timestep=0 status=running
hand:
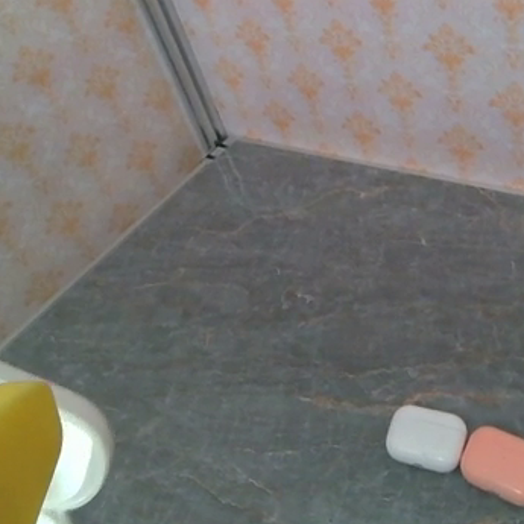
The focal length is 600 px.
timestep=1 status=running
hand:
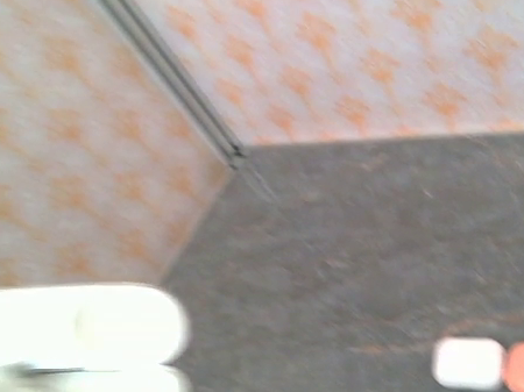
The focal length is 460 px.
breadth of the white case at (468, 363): 5.9 centimeters
